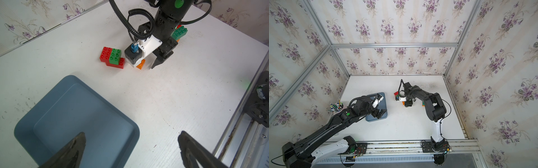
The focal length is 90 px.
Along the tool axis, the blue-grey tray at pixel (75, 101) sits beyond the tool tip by 177 mm.
